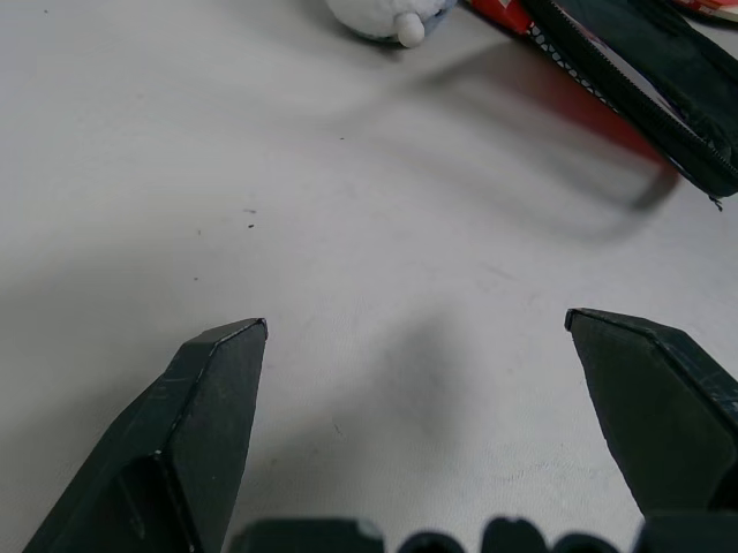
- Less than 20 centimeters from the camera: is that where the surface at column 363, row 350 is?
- yes
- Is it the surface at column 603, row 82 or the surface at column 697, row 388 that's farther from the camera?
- the surface at column 603, row 82
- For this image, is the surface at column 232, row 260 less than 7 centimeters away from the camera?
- no
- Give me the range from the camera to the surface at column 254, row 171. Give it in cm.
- 16.7 centimeters
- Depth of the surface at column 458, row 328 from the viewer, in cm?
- 15.0 centimeters
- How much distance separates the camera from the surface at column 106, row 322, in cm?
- 12.6 centimeters
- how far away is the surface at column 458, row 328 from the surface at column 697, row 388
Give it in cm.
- 8.7 centimeters
